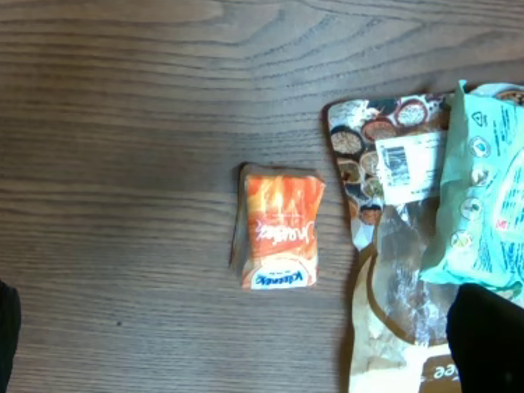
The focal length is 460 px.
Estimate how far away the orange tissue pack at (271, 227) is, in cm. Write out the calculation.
True span ≈ 5.1 cm
Opposite edges: (235, 225), (316, 231)
Span in the image = √((316 - 235)² + (231 - 225)²) = 81 px
Depth = focal length · true span / span in the image = 460 · 5.1 / 81 = 29.0 cm
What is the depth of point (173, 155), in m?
0.30
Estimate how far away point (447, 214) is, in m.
0.26
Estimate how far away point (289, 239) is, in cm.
27.6
